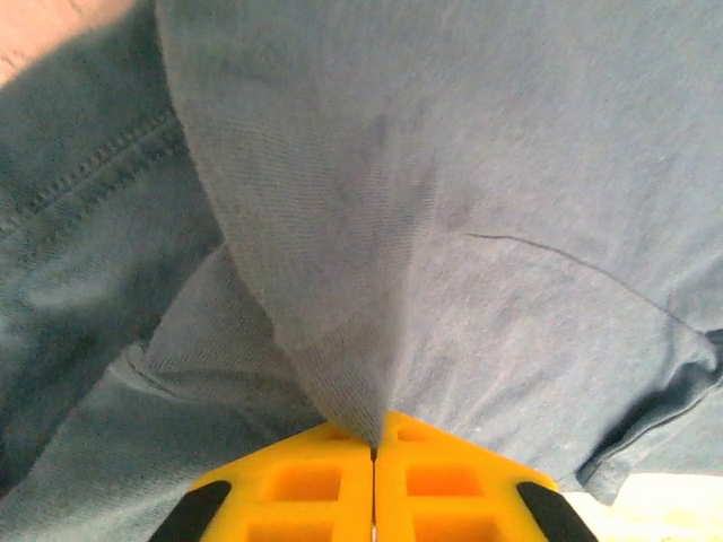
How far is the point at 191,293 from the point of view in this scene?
10.2cm

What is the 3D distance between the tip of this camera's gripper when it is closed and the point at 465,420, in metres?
0.075

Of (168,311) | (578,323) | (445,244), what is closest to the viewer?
(168,311)

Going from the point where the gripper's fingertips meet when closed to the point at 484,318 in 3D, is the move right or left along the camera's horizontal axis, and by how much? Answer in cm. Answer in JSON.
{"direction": "right", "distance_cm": 3.5}

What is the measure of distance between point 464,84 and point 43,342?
4.60 inches

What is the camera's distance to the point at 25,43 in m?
0.078

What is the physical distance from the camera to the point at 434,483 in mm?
72

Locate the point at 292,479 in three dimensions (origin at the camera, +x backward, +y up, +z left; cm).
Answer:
(-7.2, -3.4, 1.2)

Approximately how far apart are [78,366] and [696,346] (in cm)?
21.5

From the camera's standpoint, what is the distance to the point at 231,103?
83 millimetres

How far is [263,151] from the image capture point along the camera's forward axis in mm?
87

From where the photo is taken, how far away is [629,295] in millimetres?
158

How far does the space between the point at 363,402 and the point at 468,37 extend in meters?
0.085

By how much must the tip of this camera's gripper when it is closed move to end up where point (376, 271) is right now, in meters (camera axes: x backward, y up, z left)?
(-0.012, 0.035, -0.001)

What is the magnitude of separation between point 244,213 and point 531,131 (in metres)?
0.081

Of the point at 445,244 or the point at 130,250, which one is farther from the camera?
the point at 445,244

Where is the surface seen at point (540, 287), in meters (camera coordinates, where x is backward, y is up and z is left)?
(-0.143, -0.005, -0.056)

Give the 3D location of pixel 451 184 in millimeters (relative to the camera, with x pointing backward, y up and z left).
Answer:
(-117, 23, -22)

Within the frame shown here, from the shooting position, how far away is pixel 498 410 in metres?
0.161

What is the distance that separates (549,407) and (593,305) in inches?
1.78

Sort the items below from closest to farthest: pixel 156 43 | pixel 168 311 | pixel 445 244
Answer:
1. pixel 156 43
2. pixel 168 311
3. pixel 445 244

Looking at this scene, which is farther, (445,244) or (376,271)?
(445,244)

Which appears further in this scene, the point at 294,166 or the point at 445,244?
the point at 445,244

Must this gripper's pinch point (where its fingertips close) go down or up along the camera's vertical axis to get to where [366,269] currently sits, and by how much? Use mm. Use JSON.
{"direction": "up", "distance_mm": 36}

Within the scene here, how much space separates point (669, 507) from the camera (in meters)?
0.312

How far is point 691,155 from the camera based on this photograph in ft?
0.472

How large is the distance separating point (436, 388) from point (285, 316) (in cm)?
7.3
